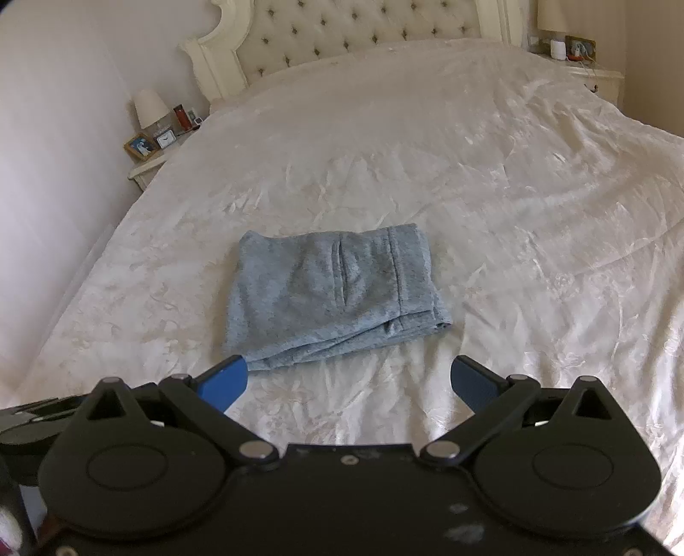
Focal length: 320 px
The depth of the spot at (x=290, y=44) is 1.365 m.
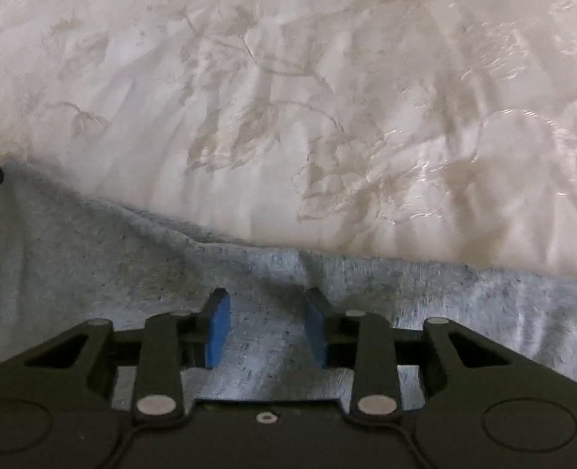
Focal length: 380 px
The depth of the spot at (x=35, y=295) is 0.202 m.
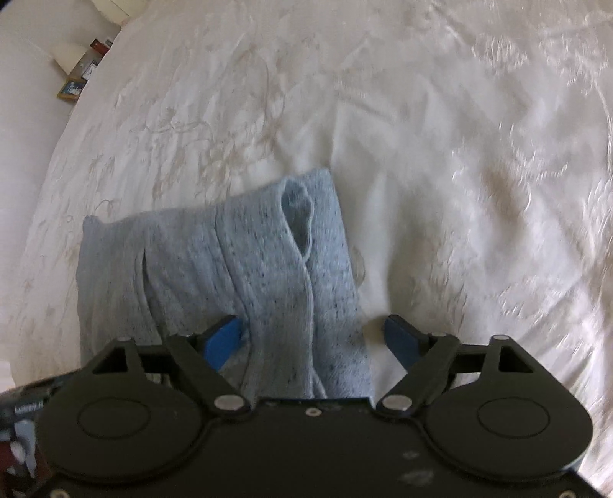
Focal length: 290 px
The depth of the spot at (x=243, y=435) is 0.048 m.
